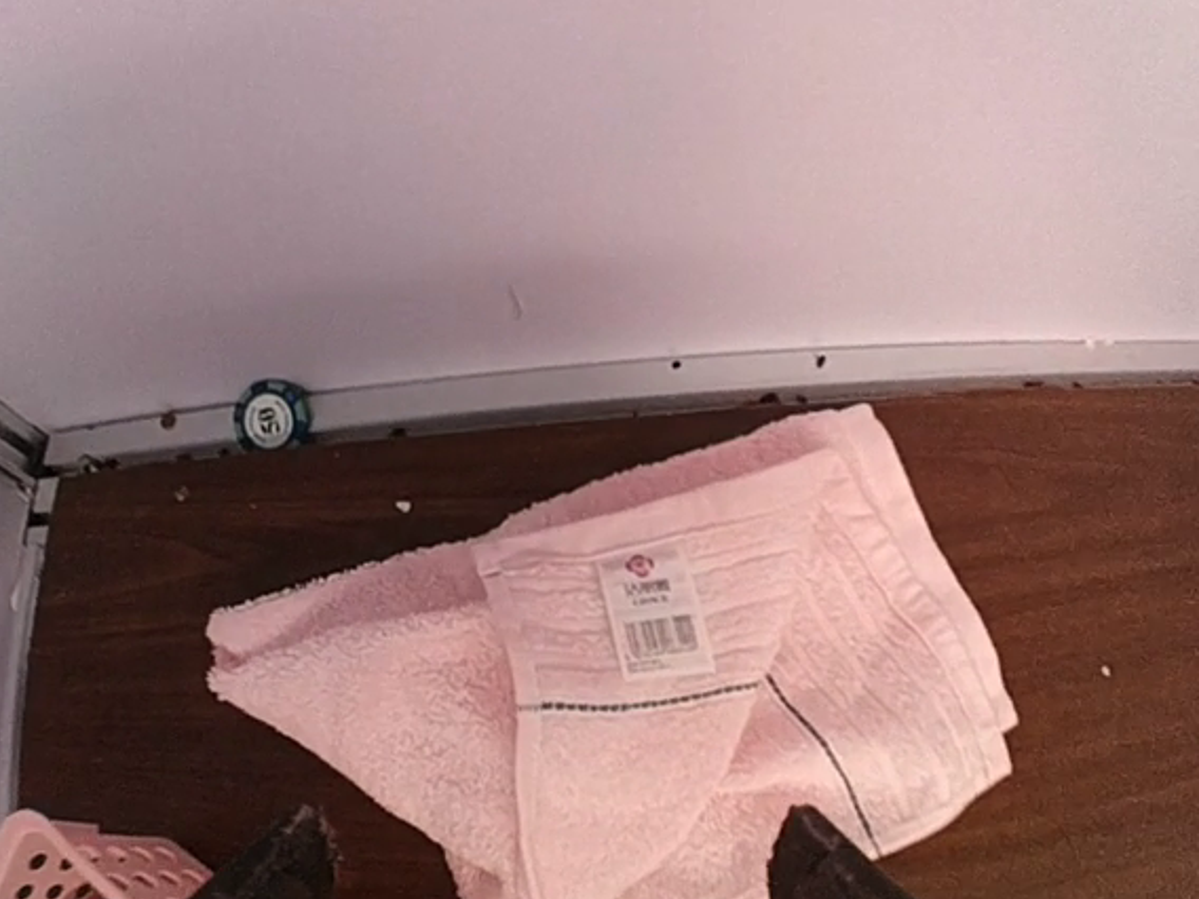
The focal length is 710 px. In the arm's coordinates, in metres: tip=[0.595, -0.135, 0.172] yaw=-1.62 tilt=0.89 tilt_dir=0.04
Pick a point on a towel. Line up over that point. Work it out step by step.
Towel: at (727, 636)
Going straight down, the gripper lands at: (586, 829)
Offset right in the image: about 0.046 m
Offset up in the image: about 0.061 m
Image right, in the arm's axes = (cos(yaw), sin(yaw)) = (cos(-1.62), sin(-1.62)) = (-0.049, -0.999)
Image up, in the arm's axes = (-sin(yaw), cos(yaw)) = (0.999, -0.049)
Move = offset right * image right + offset up * image up = 0.046 * (-0.049, -0.999) + 0.061 * (0.999, -0.049) = (0.059, -0.049) m
Goal = tip + move = (0.595, -0.135) + (0.059, -0.049) = (0.654, -0.184) m
Distance to move = sqrt(0.059^2 + (-0.049)^2) = 0.077 m
Already lined up (within 0.02 m)? 0.077 >= 0.02, so no
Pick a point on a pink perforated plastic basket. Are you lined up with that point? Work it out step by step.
Pink perforated plastic basket: at (47, 868)
Going straight down, the gripper lands at: (586, 829)
Offset right in the image: about -0.182 m
Offset up in the image: about -0.035 m
Image right, in the arm's axes = (cos(yaw), sin(yaw)) = (cos(-1.62), sin(-1.62)) = (-0.049, -0.999)
Image up, in the arm's axes = (-sin(yaw), cos(yaw)) = (0.999, -0.049)
Move = offset right * image right + offset up * image up = -0.182 * (-0.049, -0.999) + (-0.035) * (0.999, -0.049) = (-0.026, 0.184) m
Goal = tip + move = (0.595, -0.135) + (-0.026, 0.184) = (0.569, 0.049) m
Distance to move = sqrt((-0.026)^2 + 0.184^2) = 0.186 m
Lined up (within 0.02 m)? 0.186 >= 0.02, so no
